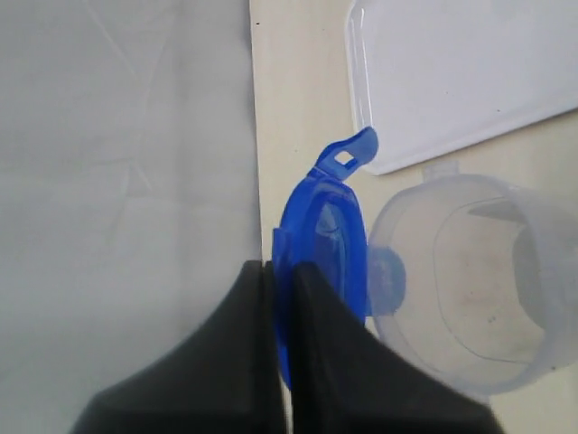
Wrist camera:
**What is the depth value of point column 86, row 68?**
From the viewpoint of this photo, point column 86, row 68 is 53.2cm away.

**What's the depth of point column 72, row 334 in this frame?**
The distance from the camera to point column 72, row 334 is 46.5cm.

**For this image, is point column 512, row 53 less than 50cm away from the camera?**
yes

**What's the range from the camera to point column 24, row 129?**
The range from the camera to point column 24, row 129 is 48.2cm.

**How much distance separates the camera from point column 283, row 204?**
In camera coordinates, point column 283, row 204 has a depth of 56.8cm.

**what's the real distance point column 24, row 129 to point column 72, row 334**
Straight-line distance, point column 24, row 129 to point column 72, row 334: 22.3cm.

